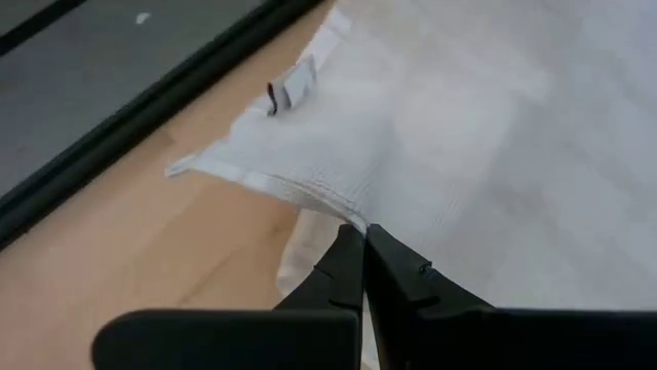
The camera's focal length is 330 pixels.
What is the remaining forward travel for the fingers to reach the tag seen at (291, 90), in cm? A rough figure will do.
Roughly 7cm.
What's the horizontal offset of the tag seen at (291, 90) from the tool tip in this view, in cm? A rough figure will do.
Something like 3cm left.
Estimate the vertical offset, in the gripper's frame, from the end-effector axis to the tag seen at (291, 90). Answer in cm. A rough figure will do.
The gripper should go 4cm up.
